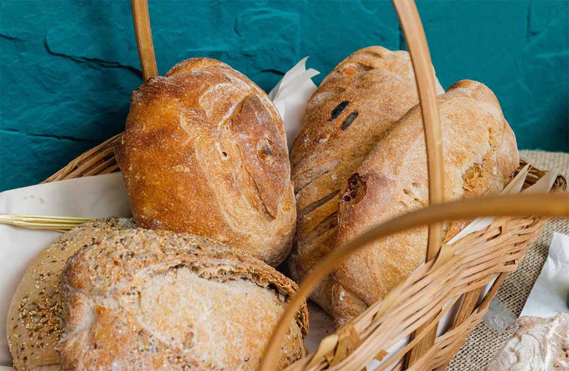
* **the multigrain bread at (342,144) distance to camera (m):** 0.69
